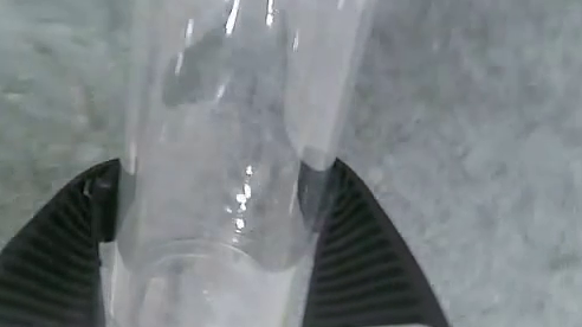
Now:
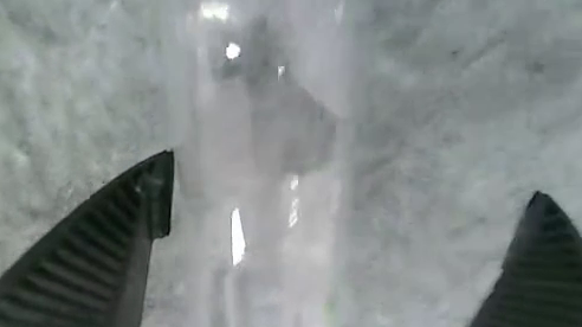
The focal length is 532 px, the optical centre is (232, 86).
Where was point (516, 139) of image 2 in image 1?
[515, 134]
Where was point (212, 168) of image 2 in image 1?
[351, 95]
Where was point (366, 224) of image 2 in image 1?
[417, 163]
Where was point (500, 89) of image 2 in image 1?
[520, 101]
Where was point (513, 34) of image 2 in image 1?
[539, 71]
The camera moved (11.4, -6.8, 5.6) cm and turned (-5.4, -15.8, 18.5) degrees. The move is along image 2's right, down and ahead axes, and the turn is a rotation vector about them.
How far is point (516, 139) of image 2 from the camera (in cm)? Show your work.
Match in image 1: (515, 134)
Lens distortion: small
Without the rotation = (515, 134) rotated by (5.4, 15.8, -18.5) degrees = (734, -51)
Disparity in x = 734 - 516 = 218 px
Pixels from centre = 734 - 232 = 502 px
Depth = (focal length · move right - pixels from centre · move ahead) / disparity = (532 · 11.4 - 502 · 5.6) / 218 = (6064.8 - 2811.2) / 218 = 3253.6 / 218 = 14.9 cm
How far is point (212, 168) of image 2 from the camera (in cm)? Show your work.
Match in image 1: (351, 95)
Lens distortion: small
Without the rotation = (351, 95) rotated by (5.4, 15.8, -18.5) degrees = (506, -25)
Disparity in x = 506 - 212 = 294 px
Pixels from centre = 506 - 232 = 274 px
Depth = (focal length · move right - pixels from centre · move ahead) / disparity = (532 · 11.4 - 274 · 5.6) / 294 = (6064.8 - 1534.4) / 294 = 4530.4 / 294 = 15.4 cm
